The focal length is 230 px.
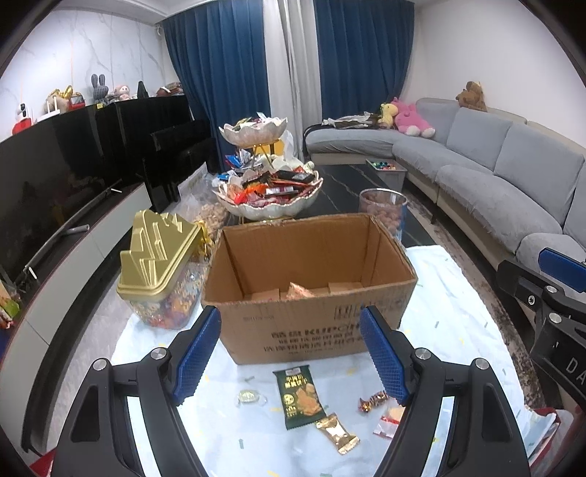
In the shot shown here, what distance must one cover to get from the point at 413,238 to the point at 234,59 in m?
2.624

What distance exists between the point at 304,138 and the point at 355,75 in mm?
1094

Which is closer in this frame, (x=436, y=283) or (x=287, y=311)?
(x=287, y=311)

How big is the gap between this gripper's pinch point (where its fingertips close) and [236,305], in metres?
0.098

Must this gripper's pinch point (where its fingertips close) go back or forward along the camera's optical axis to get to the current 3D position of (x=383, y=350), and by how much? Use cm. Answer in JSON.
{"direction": "back", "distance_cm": 4.9}

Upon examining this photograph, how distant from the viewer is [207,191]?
60.3cm

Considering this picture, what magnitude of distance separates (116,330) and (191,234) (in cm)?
88.4

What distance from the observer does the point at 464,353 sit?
254 mm

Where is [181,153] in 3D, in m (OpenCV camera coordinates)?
(-0.958, -0.838, 1.691)

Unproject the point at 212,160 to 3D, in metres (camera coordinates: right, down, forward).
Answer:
(-0.892, -1.009, 2.329)

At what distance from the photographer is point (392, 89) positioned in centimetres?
198.0

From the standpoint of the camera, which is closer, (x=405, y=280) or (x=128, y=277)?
(x=405, y=280)

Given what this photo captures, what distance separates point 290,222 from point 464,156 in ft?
6.101

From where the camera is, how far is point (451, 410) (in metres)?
0.191

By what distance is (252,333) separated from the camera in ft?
0.794

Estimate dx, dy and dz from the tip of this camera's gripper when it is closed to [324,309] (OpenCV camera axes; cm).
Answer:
(3.5, 2.6, 9.0)

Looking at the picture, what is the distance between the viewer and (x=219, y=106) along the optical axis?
6.991 feet

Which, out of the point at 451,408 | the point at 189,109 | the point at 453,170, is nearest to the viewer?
the point at 451,408

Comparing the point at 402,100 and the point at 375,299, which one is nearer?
the point at 375,299

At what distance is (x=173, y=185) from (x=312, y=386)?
7.168 ft

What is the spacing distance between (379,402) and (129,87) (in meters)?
2.630

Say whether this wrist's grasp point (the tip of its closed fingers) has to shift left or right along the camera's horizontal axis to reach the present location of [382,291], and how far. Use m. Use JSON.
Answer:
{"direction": "right", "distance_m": 0.093}

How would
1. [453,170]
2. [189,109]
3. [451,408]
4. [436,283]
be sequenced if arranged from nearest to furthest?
1. [451,408]
2. [436,283]
3. [453,170]
4. [189,109]

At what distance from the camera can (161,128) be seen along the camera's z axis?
176.0 centimetres

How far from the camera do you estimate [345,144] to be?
1706 millimetres

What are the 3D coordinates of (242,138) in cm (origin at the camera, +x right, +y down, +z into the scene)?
(-12.4, -28.7, 52.5)

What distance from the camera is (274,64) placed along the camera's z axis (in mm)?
1862
